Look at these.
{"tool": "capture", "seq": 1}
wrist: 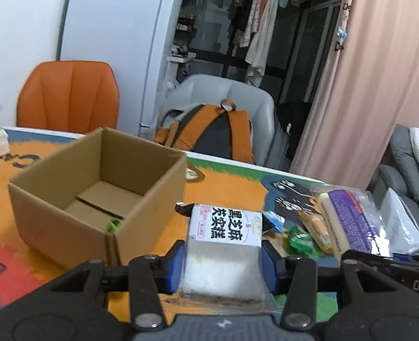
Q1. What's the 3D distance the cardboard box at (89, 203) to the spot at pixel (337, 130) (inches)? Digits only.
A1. 69.2

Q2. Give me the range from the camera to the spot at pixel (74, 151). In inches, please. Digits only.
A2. 13.2

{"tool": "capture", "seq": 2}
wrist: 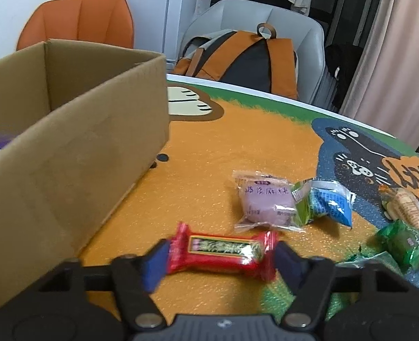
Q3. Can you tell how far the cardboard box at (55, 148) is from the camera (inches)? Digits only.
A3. 3.9

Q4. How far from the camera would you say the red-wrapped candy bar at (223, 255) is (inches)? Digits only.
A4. 5.9

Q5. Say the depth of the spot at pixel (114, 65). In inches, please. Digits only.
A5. 7.5

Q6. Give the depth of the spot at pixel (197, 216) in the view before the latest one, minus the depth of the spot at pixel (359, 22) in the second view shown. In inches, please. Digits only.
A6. -66.4

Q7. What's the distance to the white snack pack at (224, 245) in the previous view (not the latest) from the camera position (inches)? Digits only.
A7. 5.6

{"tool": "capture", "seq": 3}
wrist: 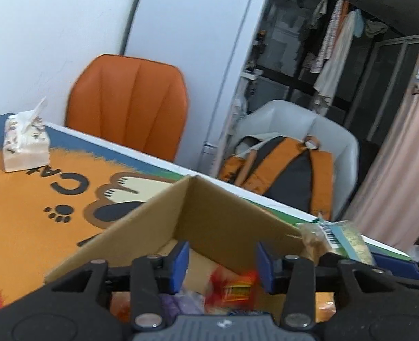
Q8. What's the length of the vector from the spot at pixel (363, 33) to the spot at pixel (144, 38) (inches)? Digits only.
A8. 96.8

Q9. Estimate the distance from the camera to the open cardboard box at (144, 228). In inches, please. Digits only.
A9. 9.0

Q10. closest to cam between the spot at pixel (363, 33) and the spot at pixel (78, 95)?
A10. spot at pixel (78, 95)

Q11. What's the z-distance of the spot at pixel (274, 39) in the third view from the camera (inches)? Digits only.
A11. 113.6

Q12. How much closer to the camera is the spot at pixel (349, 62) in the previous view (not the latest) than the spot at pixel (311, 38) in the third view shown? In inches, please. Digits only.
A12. 34.8

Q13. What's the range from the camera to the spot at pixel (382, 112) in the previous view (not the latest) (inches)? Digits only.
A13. 54.0

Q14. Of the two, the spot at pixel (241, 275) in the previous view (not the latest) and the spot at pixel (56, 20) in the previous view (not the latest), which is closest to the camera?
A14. spot at pixel (241, 275) in the previous view (not the latest)

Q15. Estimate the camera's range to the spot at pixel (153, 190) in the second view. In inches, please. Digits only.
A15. 8.2

